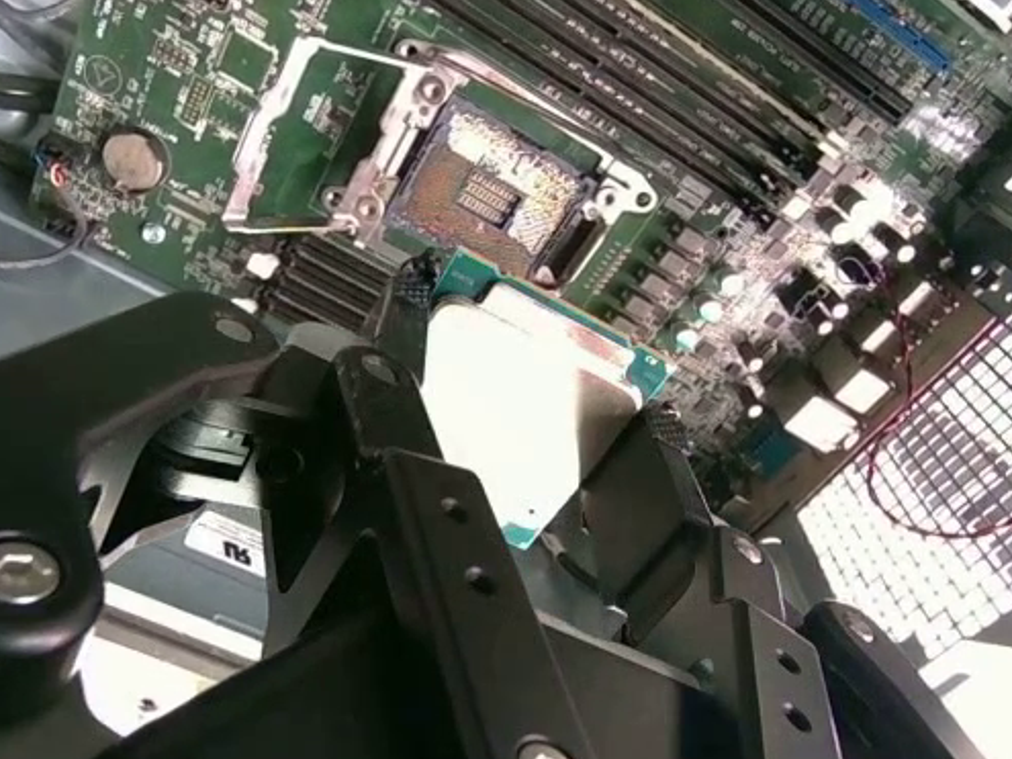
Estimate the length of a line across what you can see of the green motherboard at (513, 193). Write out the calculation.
Actual span ≈ 32.7 cm
Edge pixels: (37, 193), (955, 193)
Apparent span = 955 − 37 = 918 px
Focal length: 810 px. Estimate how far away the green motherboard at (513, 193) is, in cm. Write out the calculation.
Distance = focal length × actual span / apparent span = 810 × 32.7 / 918 = 28.9 cm
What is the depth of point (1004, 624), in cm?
21.8
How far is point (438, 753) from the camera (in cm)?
6.6
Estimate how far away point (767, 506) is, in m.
0.332
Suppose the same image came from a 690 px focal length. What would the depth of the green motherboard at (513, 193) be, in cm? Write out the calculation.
Distance = focal length × actual span / apparent span = 690 × 32.7 / 918 = 24.6 cm
